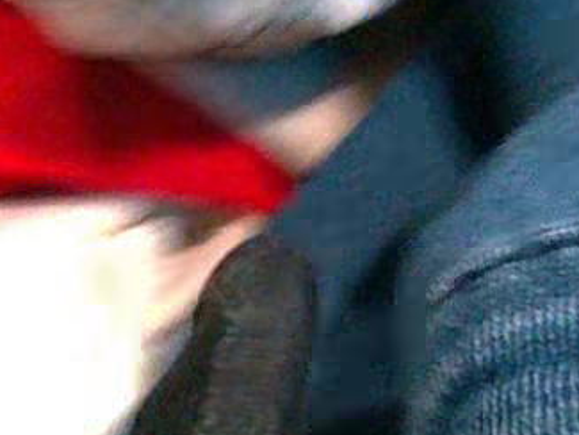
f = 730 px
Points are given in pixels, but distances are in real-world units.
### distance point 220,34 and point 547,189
7.1 cm.

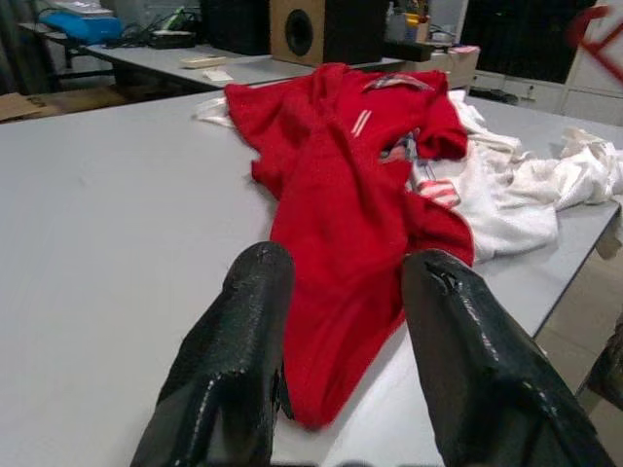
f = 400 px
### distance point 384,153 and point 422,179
4.7 cm.

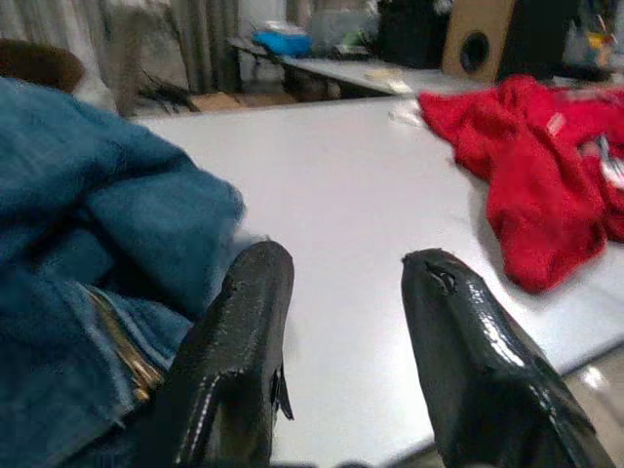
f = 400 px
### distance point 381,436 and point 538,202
26.1 cm.

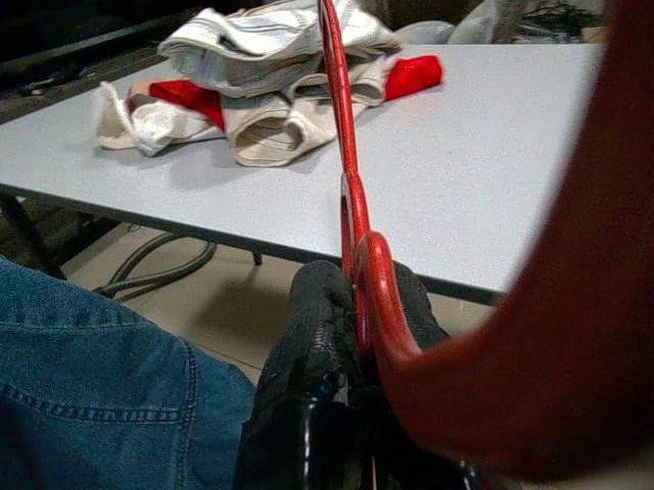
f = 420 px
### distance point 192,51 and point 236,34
5.3 cm.

